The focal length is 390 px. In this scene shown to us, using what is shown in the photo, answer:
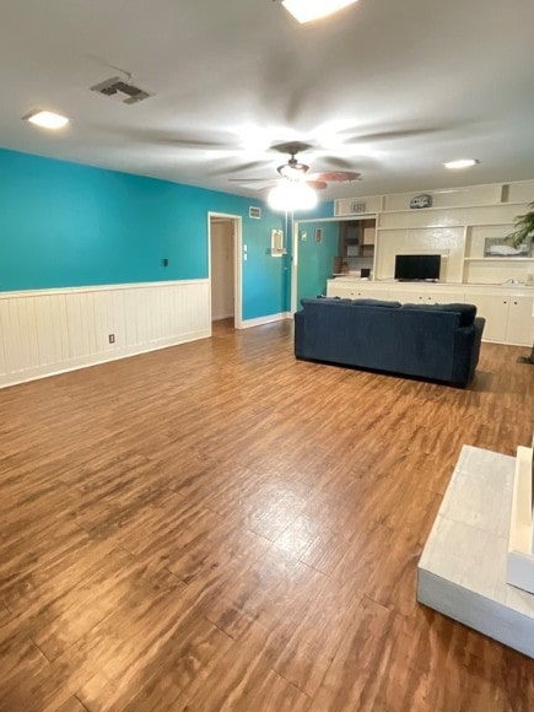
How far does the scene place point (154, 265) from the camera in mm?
5442

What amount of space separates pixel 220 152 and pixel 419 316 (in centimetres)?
267

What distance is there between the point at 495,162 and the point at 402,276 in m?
2.49

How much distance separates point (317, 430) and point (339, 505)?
91 cm

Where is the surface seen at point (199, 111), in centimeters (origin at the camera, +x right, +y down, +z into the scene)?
(-50, -181, 268)

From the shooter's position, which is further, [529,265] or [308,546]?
[529,265]

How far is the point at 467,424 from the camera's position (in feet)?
10.8

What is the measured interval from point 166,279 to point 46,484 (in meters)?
3.82

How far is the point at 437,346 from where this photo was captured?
413 cm

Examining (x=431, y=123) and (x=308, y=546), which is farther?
(x=431, y=123)

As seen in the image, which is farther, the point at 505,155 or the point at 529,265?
the point at 529,265

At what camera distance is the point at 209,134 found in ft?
10.5

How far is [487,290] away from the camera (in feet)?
19.3

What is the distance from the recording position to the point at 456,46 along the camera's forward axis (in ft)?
6.30

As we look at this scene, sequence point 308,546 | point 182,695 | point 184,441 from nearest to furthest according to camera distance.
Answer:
point 182,695
point 308,546
point 184,441

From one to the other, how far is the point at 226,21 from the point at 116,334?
4.10 metres

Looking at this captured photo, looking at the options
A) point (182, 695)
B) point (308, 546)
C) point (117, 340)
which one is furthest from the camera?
point (117, 340)

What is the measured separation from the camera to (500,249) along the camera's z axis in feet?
20.5

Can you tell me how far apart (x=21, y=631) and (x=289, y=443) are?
185 centimetres

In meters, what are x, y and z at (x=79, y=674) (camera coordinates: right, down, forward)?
(-0.64, 1.07, 1.37)

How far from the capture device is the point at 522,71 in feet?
7.32

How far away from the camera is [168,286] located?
5692 millimetres

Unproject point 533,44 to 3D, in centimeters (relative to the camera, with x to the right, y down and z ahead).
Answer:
(136, -161, 194)
